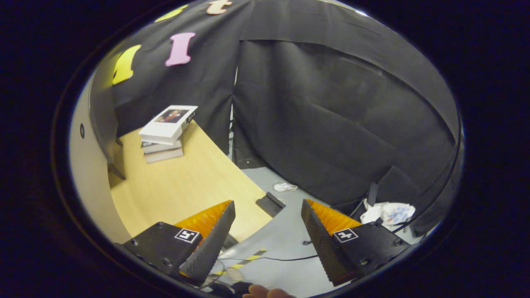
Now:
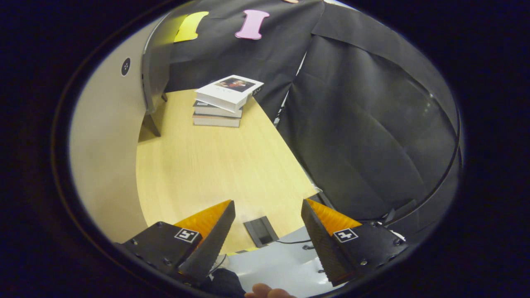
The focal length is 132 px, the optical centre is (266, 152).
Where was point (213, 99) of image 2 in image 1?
[153, 137]
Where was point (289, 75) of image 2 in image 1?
[228, 88]
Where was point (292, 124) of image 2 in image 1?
[246, 133]
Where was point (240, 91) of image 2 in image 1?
[175, 122]
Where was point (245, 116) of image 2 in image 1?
[188, 143]
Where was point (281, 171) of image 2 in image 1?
[228, 185]
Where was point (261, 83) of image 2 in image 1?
[195, 107]
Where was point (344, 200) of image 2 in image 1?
[322, 188]
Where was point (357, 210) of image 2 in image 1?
[337, 193]
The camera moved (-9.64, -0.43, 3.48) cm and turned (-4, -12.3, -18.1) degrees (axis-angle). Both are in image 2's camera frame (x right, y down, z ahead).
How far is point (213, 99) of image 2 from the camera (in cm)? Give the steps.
Match in image 1: (153, 137)
Lens distortion: too large to triangulate
Depth by eye ≈ 34.2 cm
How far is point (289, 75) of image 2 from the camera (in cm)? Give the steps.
Match in image 1: (228, 88)
Lens distortion: too large to triangulate
Depth by eye ≈ 83.7 cm
